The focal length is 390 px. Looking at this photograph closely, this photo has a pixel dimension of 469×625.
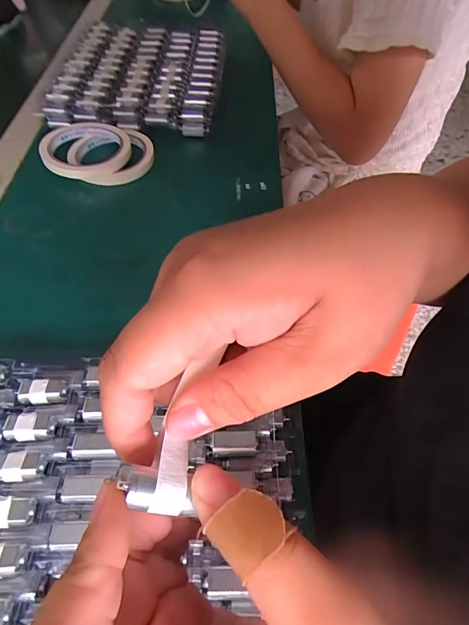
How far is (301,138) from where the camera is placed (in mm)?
641

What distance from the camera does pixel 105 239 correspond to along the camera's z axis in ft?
1.274

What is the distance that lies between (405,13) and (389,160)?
21.4cm

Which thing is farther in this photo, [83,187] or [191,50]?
[191,50]

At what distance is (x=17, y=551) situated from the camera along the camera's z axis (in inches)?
8.12

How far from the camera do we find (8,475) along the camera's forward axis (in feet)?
0.742

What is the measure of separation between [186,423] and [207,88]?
1.622 ft

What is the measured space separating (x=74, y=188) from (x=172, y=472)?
0.392 m

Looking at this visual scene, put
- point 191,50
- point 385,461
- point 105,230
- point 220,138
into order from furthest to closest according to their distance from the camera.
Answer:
1. point 191,50
2. point 220,138
3. point 105,230
4. point 385,461

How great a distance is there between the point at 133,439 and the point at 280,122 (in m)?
0.787

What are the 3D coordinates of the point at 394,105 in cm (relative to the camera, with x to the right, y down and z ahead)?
(18.3, -23.7, 44.5)

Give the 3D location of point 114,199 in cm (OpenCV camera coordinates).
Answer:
(-12.9, -12.1, 41.8)

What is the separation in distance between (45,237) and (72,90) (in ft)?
0.747

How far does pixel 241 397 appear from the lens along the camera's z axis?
12.1 cm

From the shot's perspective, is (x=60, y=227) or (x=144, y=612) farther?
(x=60, y=227)

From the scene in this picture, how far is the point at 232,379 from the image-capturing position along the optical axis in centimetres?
12.2

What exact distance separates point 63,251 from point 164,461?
316 millimetres

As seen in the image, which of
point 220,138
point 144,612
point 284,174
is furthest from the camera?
point 284,174

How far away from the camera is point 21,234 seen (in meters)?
0.389

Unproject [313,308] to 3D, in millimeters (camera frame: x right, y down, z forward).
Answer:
(24, -1, 116)

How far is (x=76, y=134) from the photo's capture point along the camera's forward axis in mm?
461

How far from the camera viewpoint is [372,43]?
15.58 inches

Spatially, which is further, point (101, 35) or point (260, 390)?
point (101, 35)
